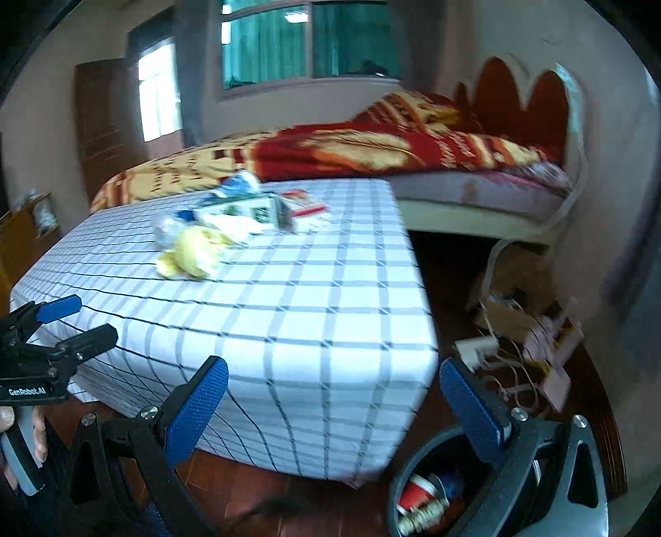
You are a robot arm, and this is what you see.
(1) How far back from the lens is the red-and-white cup at (417, 494) in cm?
Solution: approx. 33.3 centimetres
(2) Depth-wise, how much farther is the spot at (184, 108) than the spot at (345, 459) in cm?
Solution: approx. 119.6 centimetres
(3) Camera-to-spot at (239, 366) range in cm?
Solution: approx. 19.3 centimetres
(4) So how far away from us is the spot at (122, 310) in this picture in cm?
Solution: approx. 23.4 centimetres
